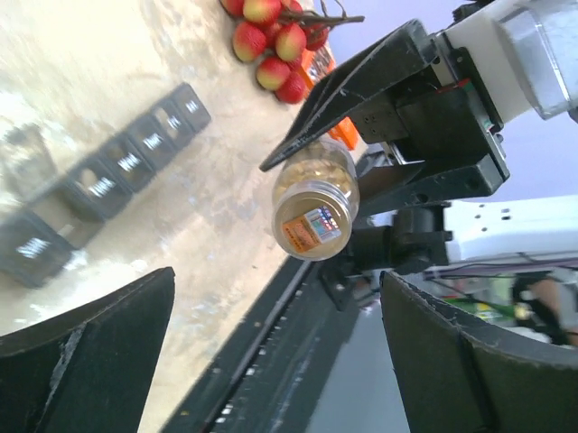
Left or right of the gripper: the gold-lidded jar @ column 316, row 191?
right

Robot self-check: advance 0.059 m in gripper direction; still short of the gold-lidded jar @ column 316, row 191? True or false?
false

